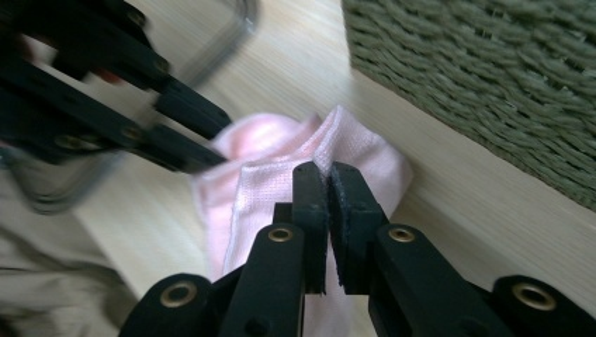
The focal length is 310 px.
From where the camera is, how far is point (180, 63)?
20.8cm

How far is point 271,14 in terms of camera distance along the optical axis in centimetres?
20.3

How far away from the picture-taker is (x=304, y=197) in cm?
8.3

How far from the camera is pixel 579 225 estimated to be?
0.133m

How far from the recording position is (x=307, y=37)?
0.191 m

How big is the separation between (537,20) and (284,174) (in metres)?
0.089

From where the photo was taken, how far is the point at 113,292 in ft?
0.705

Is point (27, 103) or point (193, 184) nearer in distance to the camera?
point (27, 103)

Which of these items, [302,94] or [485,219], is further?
[302,94]

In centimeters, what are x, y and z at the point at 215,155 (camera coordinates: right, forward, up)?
(-4.1, 15.2, 0.6)

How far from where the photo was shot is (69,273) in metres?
0.212

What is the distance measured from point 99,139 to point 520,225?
0.183 metres

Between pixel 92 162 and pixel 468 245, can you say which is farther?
pixel 92 162

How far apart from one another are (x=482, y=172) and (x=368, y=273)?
10.4 centimetres

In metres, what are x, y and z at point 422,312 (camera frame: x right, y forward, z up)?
(0.020, 0.049, -0.023)

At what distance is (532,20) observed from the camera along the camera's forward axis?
0.269 feet

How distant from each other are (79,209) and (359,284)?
18.9 centimetres

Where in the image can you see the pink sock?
[260, 174]
